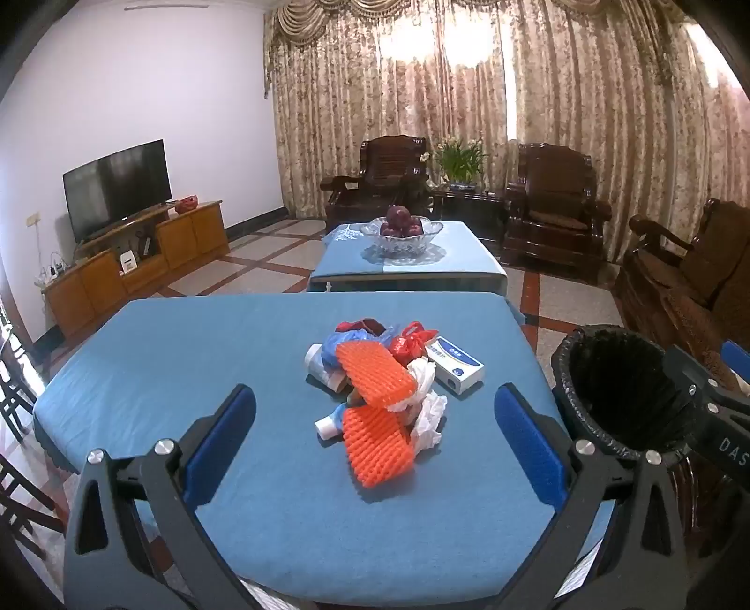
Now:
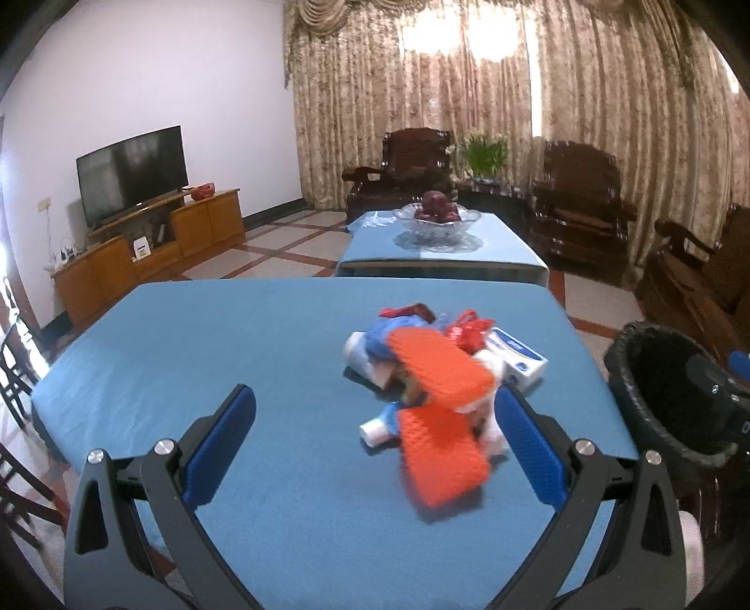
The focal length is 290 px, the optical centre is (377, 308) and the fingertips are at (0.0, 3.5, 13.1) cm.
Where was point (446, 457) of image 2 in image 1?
[378, 447]
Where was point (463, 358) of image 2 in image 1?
[395, 366]
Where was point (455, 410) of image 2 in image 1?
[387, 409]
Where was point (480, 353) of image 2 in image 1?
[414, 361]
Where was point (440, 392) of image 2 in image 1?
[372, 394]
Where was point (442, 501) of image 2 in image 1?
[374, 484]
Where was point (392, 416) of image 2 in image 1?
[340, 414]
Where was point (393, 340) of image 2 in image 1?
[340, 352]
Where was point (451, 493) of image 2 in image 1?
[381, 477]
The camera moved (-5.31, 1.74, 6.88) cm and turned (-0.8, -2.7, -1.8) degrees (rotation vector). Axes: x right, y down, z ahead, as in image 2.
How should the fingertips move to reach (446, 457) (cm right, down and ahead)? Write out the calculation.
In image 1: (378, 447)
Lens distortion: too large to triangulate
Estimated depth ≈ 23.4 cm
Right of the camera ≈ 6.4 cm
Down from the camera ≈ 13.6 cm
From the fingertips = (right, down, depth) − fingertips = (6.4, 13.6, 23.4) − (0.0, 3.5, 13.1) = (6.4, 10.1, 10.3) cm
Between the fingers? no
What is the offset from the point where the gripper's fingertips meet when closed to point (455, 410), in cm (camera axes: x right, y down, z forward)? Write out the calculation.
In image 1: (387, 409)
Lens distortion: too large to triangulate
Estimated depth ≈ 26.8 cm
Right of the camera ≈ 7.8 cm
Down from the camera ≈ 10.2 cm
From the fingertips = (right, down, depth) − fingertips = (7.8, 10.2, 26.8) − (0.0, 3.5, 13.1) = (7.8, 6.7, 13.7) cm
Between the fingers? no
